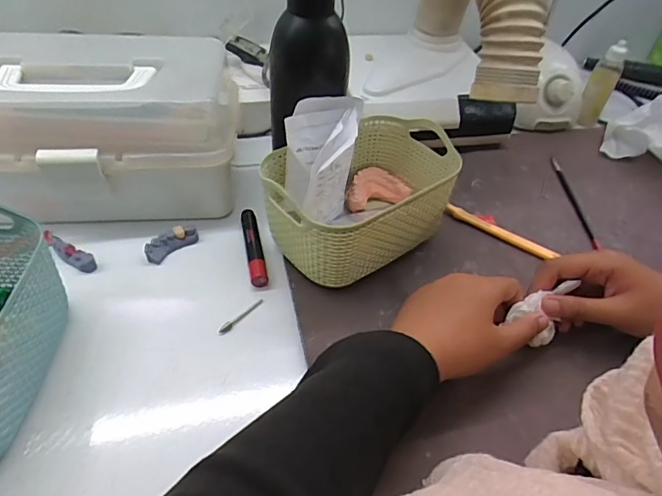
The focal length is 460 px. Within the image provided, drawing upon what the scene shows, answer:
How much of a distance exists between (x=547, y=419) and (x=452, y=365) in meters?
0.090

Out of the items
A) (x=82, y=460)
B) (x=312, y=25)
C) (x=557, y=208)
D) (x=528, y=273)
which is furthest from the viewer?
(x=557, y=208)

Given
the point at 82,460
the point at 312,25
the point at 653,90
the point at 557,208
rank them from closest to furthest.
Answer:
the point at 82,460, the point at 312,25, the point at 557,208, the point at 653,90

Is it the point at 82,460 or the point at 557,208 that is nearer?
the point at 82,460

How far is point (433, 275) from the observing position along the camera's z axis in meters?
0.420

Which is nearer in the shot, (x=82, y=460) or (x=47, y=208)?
(x=82, y=460)

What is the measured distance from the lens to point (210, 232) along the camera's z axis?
447 mm

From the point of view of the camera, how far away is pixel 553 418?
1.079 ft

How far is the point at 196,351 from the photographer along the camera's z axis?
355 mm

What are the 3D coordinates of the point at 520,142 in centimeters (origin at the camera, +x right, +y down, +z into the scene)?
(23.9, -13.3, 58.0)

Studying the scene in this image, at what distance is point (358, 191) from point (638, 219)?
29.0 cm

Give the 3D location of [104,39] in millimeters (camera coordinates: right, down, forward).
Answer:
(-225, -207, 456)

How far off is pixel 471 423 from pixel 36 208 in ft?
1.387

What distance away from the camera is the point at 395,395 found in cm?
27.8

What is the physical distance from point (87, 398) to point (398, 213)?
0.867ft

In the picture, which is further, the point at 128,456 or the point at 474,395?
the point at 474,395

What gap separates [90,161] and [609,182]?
0.542 metres

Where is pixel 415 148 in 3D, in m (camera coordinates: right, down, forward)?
(0.083, -0.098, 0.455)

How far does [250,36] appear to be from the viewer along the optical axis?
58.4 cm

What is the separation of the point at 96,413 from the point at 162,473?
0.067 meters

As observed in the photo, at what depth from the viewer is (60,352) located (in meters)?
0.347

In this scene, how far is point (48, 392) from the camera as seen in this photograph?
1.068 ft

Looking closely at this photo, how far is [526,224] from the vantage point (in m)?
0.473
